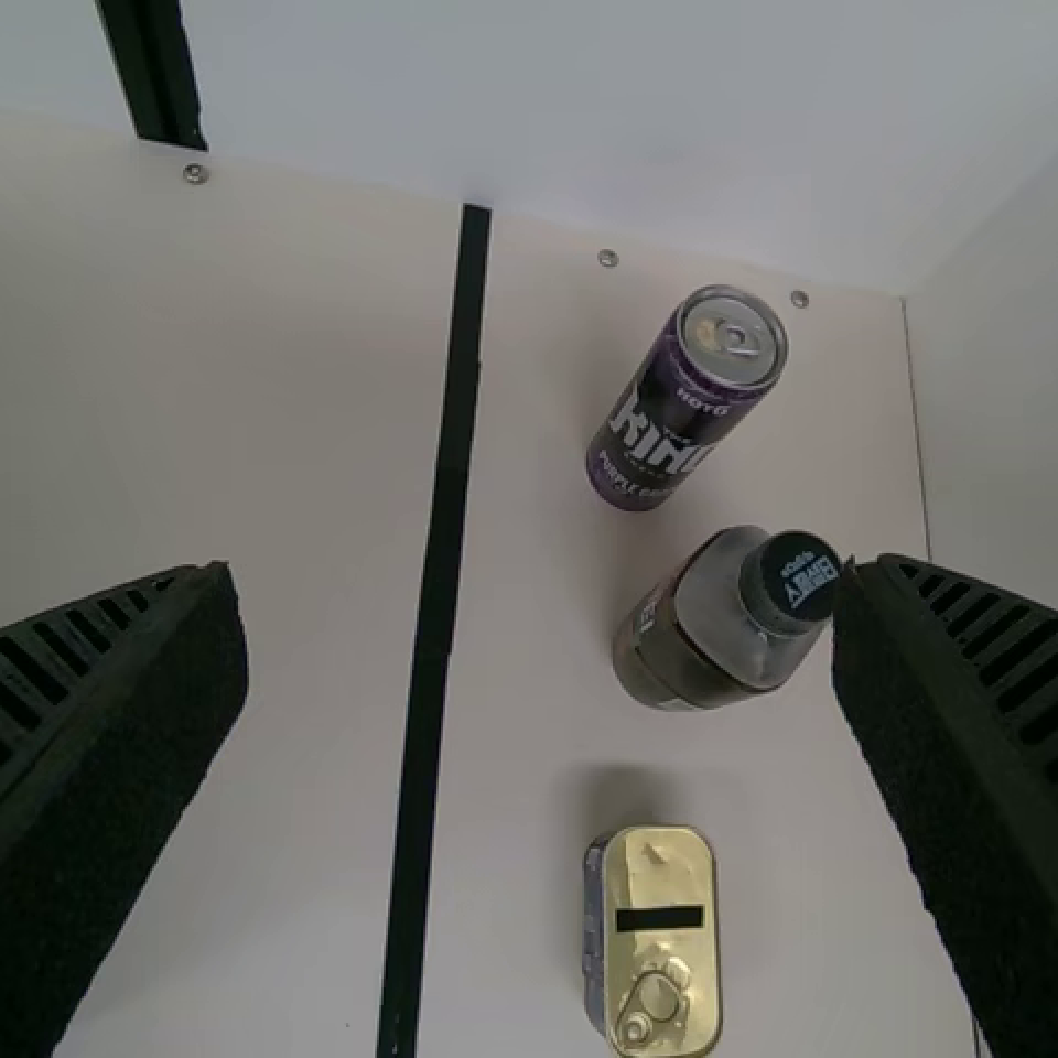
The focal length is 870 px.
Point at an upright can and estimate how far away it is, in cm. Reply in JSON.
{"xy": [684, 404], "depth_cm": 40.1}
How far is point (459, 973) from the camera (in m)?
0.412
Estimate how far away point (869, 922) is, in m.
0.476
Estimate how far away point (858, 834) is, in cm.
49.1
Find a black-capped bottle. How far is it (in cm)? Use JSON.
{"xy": [715, 631], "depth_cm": 36.9}
